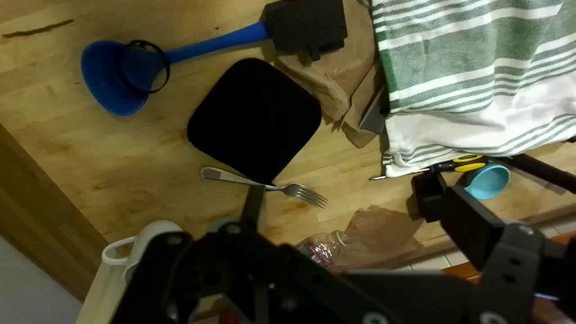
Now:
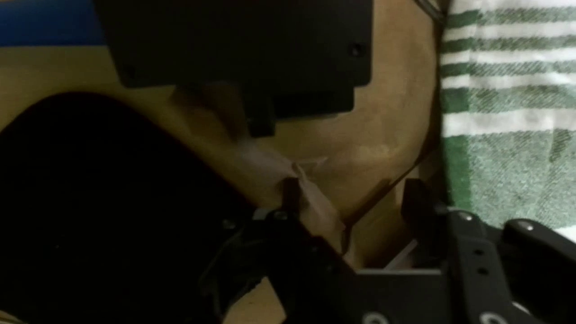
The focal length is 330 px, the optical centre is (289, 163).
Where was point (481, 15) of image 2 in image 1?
[384, 4]
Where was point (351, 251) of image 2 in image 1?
[353, 107]
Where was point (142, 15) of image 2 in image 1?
[282, 32]
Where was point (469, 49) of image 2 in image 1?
[382, 16]
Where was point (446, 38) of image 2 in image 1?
[373, 14]
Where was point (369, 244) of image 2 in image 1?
[361, 102]
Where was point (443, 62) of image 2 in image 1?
[374, 23]
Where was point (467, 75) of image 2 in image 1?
[384, 26]
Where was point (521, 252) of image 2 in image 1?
on the gripper
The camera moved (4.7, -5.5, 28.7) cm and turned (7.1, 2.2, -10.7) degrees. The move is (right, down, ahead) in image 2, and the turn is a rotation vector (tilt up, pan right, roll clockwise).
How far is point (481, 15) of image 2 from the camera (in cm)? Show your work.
In image 1: (384, 4)
Lens distortion: small
With the camera's turn undone = (384, 4) rotated by (-7.1, -2.2, 10.7) degrees = (389, 71)
Disparity in x = 389 - 481 = -92 px
Pixels from centre = 389 - 289 = 100 px
Depth = (focal length * move right - pixels from centre * move ahead) / disparity = (330 * 4.7 - 100 * 28.7) / (-92) = (1551 - 2870) / (-92) = -1319 / (-92) = 14.3 cm
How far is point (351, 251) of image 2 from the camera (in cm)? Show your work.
In image 1: (353, 107)
Lens distortion: small
With the camera's turn undone = (353, 107) rotated by (-7.1, -2.2, 10.7) degrees = (345, 160)
Disparity in y = 160 - 251 = -91 px
Pixels from centre = 160 - 163 = -3 px
Depth = (focal length * move down - pixels from centre * move ahead) / disparity = (330 * (-5.5) - (-3) * 28.7) / (-91) = (-1815 - (-86.1)) / (-91) = -1728.9 / (-91) = 19.0 cm
